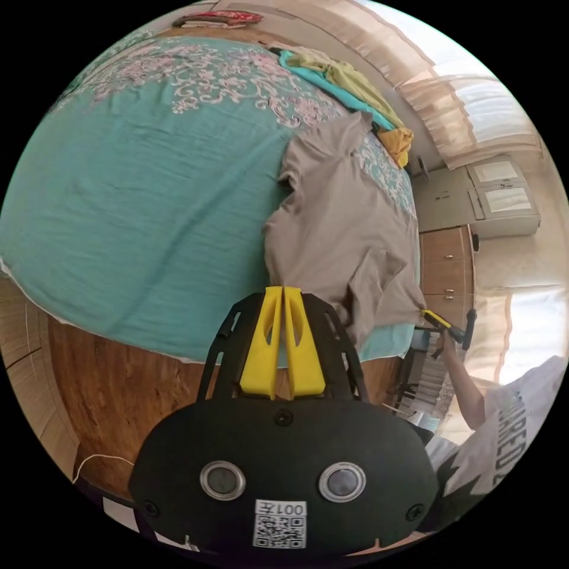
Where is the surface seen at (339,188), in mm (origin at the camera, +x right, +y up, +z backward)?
(122, 238, -348)

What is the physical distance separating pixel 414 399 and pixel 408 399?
0.30 metres

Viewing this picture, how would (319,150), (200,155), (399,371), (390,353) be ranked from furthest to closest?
(399,371) → (390,353) → (319,150) → (200,155)

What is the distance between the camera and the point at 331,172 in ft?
1.11

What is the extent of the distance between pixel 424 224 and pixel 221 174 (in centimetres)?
232.9

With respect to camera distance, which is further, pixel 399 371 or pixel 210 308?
pixel 399 371

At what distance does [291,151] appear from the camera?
11.01 inches

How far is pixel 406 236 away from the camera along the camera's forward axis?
54.5 cm

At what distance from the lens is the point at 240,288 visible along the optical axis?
9.36 inches

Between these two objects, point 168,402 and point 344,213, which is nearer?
point 344,213

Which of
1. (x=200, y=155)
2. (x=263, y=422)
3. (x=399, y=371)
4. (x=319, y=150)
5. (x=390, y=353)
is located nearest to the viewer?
(x=263, y=422)

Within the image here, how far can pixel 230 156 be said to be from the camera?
22.2 centimetres

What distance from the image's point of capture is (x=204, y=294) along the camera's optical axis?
0.21 m

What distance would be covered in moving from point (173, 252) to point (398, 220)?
68.8 centimetres

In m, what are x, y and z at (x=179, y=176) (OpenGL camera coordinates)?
(-0.163, 0.166, -0.184)

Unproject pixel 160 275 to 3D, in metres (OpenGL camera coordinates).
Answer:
(-0.167, 0.017, -0.181)

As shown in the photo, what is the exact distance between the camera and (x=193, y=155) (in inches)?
7.47

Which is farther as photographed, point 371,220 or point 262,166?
point 371,220

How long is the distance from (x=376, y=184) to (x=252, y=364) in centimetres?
63.0

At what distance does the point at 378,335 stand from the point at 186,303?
469 millimetres

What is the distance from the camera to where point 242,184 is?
0.781 ft

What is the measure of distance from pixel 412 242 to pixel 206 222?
2.428ft

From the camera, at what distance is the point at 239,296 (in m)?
0.24
